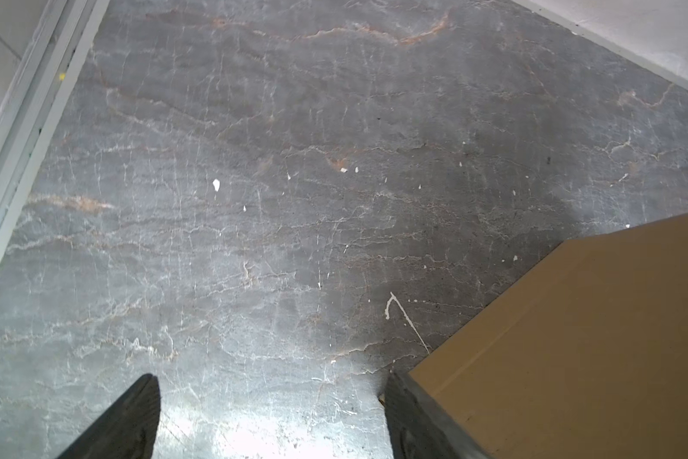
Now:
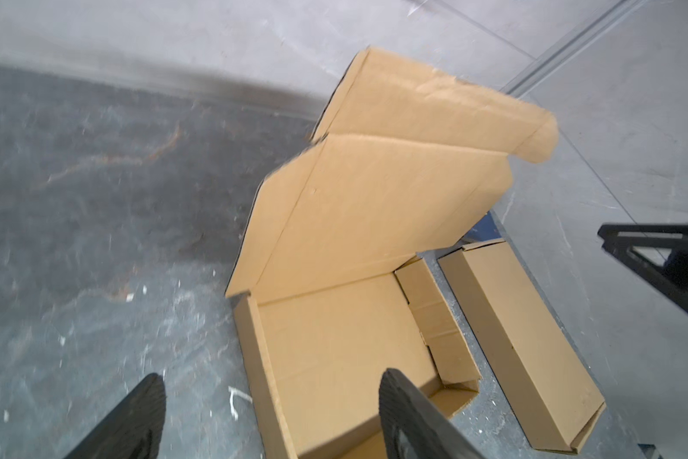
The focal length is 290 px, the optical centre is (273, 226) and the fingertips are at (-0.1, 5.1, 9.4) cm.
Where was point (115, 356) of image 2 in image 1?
[318, 211]
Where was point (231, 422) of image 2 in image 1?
[381, 318]
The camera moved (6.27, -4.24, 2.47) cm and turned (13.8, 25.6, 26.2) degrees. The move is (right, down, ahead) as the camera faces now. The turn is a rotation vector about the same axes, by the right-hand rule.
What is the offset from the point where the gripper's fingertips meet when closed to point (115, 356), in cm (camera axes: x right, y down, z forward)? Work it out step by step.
Match in image 1: (318, 211)
Lens distortion: small
Without the rotation = (318, 211) rotated by (-13.8, -25.6, -26.2) degrees = (194, 292)
Disparity in x = 194 - 115 = 79 px
Pixels from centre = 194 - 273 = -79 px
Depth = (focal length · move right - pixels from centre · move ahead) / disparity = (290 · 6.27 - (-79) · 2.47) / 79 = (1818.3 - (-195.13)) / 79 = 2013.43 / 79 = 25.5 cm
Right of the camera ≈ -13.8 cm
Down from the camera ≈ 10.7 cm
Offset = (right, down, depth) - fingertips = (-13.8, 10.7, 25.5) - (-0.1, 5.1, 9.4) = (-13.7, 5.6, 16.1) cm
Between the fingers? no
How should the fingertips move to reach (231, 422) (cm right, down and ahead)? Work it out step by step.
Match in image 1: (381, 318)
Lens distortion: small
Without the rotation = (381, 318) rotated by (-13.8, -25.6, -26.2) degrees = (299, 358)
Disparity in x = 299 - 231 = 68 px
Pixels from centre = 299 - 273 = 26 px
Depth = (focal length · move right - pixels from centre · move ahead) / disparity = (290 · 6.27 - 26 · 2.47) / 68 = (1818.3 - 64.22) / 68 = 1754.08 / 68 = 25.8 cm
Right of the camera ≈ -3.8 cm
Down from the camera ≈ 16.3 cm
Offset = (right, down, depth) - fingertips = (-3.8, 16.3, 25.8) - (-0.1, 5.1, 9.4) = (-3.7, 11.2, 16.4) cm
Between the fingers? no
